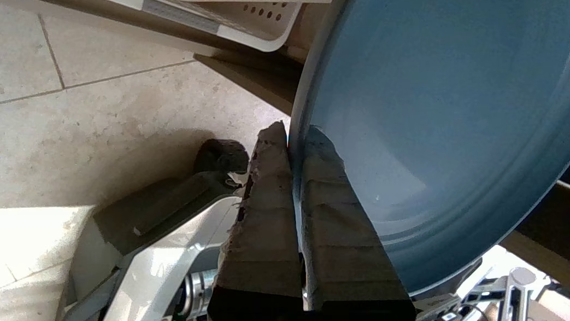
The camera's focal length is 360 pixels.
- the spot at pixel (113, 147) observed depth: 61 centimeters
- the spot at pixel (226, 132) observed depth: 75 centimeters
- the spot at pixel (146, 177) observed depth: 68 centimeters
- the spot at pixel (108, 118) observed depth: 59 centimeters
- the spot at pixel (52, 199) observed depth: 59 centimeters
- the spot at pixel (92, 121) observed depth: 57 centimeters
